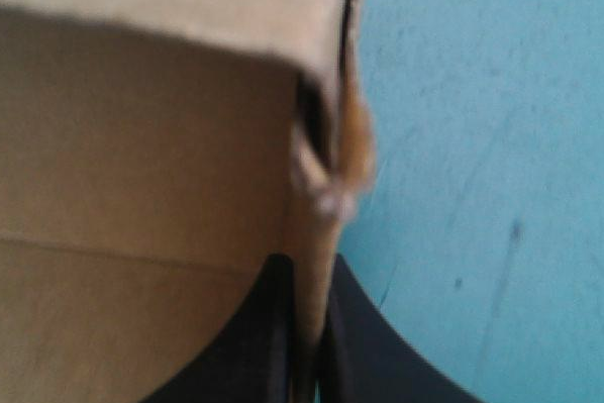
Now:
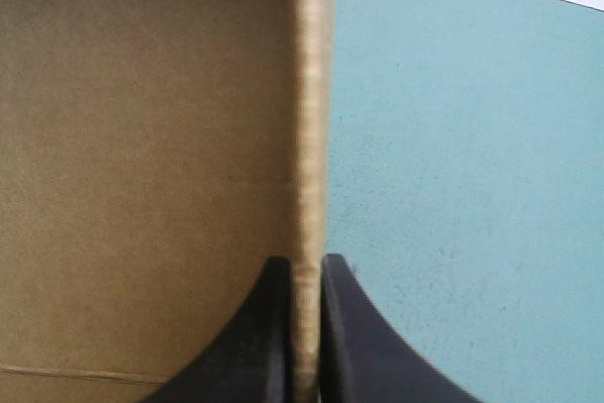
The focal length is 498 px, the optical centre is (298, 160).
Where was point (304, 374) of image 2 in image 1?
moved
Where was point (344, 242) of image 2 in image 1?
[513, 156]
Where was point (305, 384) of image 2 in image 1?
moved
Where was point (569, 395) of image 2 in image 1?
out of view
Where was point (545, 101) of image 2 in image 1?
out of view
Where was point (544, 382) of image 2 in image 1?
out of view
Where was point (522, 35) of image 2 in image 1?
out of view
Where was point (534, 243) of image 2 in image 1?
out of view
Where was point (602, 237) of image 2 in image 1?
out of view
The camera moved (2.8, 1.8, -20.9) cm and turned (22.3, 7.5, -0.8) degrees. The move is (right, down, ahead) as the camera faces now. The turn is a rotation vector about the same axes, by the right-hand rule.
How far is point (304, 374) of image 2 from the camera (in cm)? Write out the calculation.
Match in image 1: it moved, so can't triangulate
Depth by eye ≈ 9.7 cm
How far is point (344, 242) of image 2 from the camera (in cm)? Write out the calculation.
Match in image 1: (513, 156)
Lens distortion: small
Without the rotation = (513, 156) rotated by (-22.3, -7.5, 0.8) degrees = (450, 358)
Disparity in y = 358 - 242 = 116 px
Pixels from centre = 358 - 160 = 198 px
Depth = (focal length · move down - pixels from centre · move ahead) / disparity = (498 · 1.8 - 198 · (-20.9)) / 116 = (896.4 - (-4138.2)) / 116 = 5034.6 / 116 = 43.4 cm
